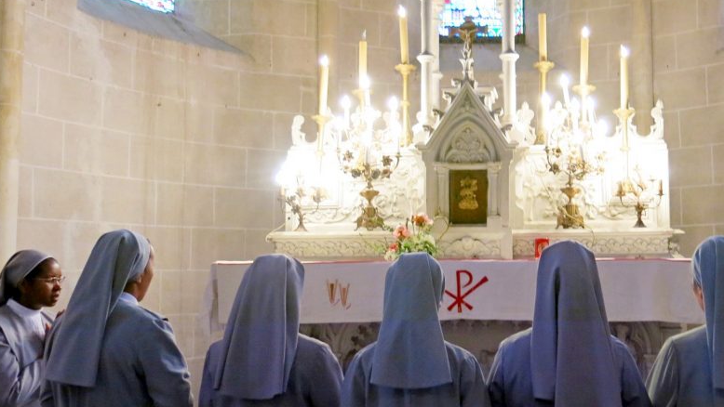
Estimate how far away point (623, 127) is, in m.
7.082
